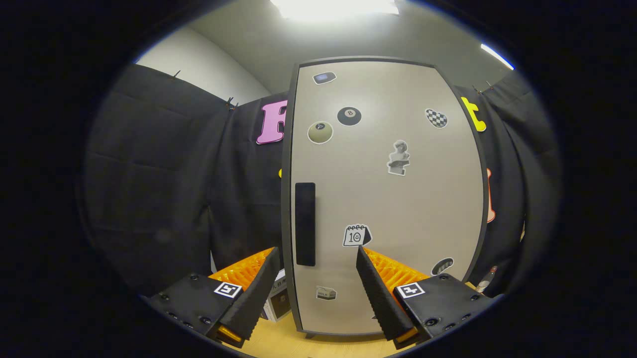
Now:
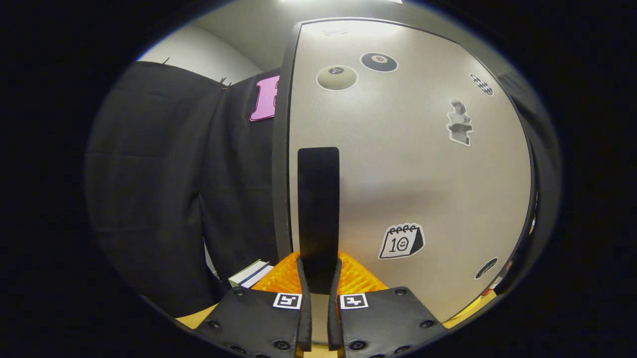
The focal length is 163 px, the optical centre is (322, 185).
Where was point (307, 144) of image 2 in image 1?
[300, 179]
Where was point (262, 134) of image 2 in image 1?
[266, 157]
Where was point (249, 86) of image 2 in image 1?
[255, 110]
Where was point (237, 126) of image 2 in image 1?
[244, 148]
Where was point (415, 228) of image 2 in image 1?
[363, 227]
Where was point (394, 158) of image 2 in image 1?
[348, 187]
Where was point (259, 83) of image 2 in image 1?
[264, 108]
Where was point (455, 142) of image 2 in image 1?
[392, 174]
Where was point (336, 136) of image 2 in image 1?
[316, 174]
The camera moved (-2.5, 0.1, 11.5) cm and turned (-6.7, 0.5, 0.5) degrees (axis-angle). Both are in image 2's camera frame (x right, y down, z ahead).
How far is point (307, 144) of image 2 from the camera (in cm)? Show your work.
In image 1: (300, 179)
Lens distortion: too large to triangulate
Depth ≈ 14.4 cm
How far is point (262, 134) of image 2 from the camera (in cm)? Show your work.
In image 1: (266, 157)
Lens distortion: too large to triangulate
Depth ≈ 67.2 cm
